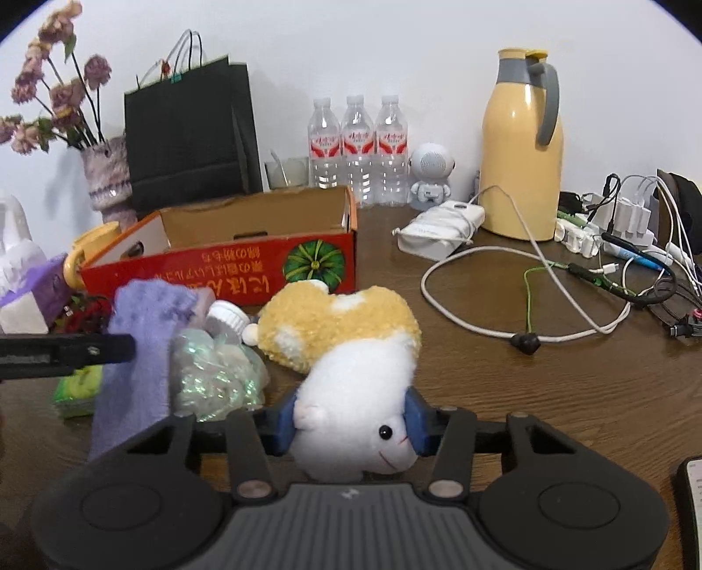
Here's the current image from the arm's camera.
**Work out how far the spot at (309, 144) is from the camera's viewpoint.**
about 54.1 cm

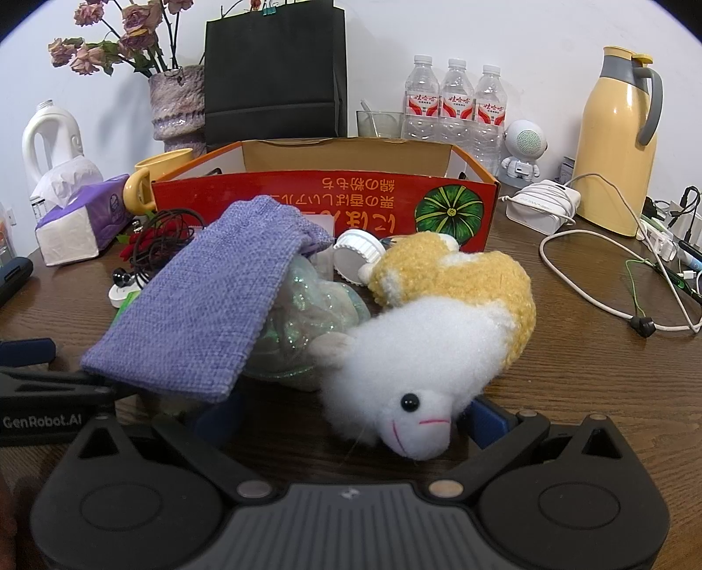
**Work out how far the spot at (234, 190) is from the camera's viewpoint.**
about 26.1 cm

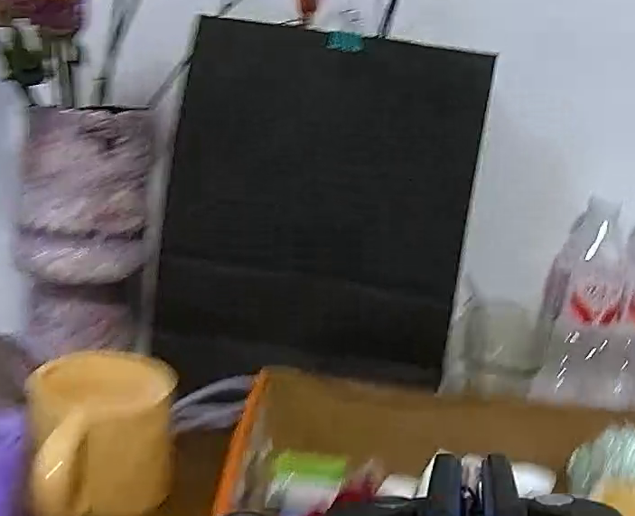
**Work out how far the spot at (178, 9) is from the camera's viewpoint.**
about 62.4 cm

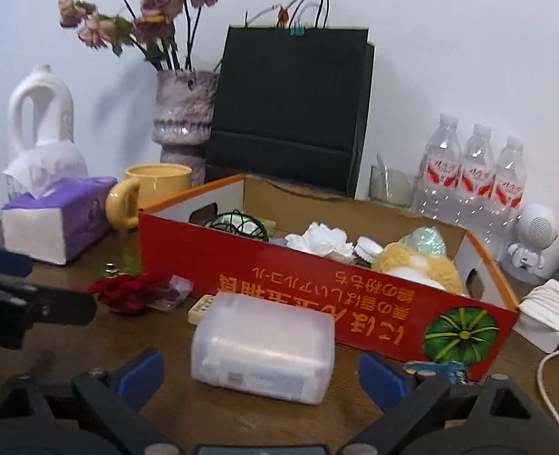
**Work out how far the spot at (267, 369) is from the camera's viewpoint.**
about 17.7 cm

